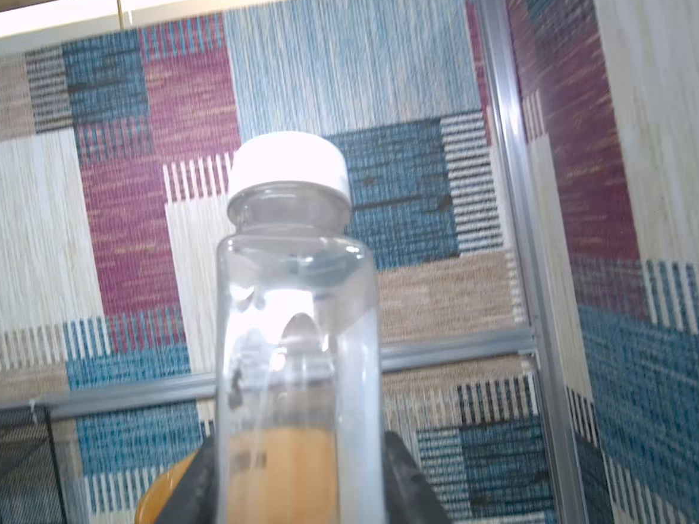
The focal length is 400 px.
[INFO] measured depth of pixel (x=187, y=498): 7.4cm
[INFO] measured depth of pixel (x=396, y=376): 68.9cm
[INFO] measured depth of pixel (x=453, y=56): 63.9cm
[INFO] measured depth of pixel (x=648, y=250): 44.6cm
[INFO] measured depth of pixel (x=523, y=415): 70.7cm
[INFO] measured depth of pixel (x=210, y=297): 64.5cm
